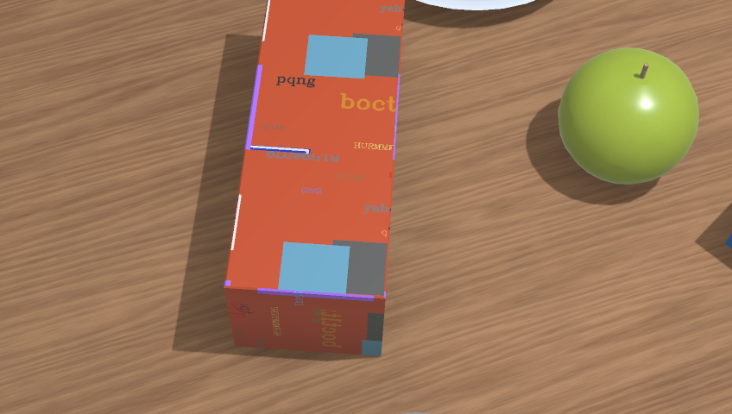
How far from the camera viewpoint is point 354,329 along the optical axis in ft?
1.767

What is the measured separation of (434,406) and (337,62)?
18.2 centimetres

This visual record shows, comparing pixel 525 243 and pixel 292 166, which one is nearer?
pixel 292 166

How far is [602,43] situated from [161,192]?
277 millimetres

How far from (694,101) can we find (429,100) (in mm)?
150

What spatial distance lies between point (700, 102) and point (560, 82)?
3.21 inches

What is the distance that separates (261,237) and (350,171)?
0.056 m

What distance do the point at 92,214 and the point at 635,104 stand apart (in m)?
0.292

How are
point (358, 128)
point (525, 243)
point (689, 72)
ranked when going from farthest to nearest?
point (689, 72)
point (525, 243)
point (358, 128)

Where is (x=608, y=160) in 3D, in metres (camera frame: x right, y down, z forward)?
(0.126, -0.024, 0.581)

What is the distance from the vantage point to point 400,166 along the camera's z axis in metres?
0.625

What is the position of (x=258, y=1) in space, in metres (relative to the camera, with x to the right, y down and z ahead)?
(-0.066, -0.126, 0.687)

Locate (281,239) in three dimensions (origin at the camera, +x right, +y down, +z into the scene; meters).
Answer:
(-0.039, 0.015, 0.524)

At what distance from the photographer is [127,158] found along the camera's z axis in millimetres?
624

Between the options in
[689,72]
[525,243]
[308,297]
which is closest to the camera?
[308,297]

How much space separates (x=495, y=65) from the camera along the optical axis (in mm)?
664

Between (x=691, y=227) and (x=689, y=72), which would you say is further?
(x=689, y=72)

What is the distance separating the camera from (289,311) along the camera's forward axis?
527 millimetres

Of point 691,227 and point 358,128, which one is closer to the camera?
point 358,128

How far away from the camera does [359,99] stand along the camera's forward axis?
0.567 meters

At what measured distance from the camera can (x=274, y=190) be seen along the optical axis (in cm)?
53.8

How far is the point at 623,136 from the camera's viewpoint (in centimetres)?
57.1

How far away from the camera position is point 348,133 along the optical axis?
0.556 meters
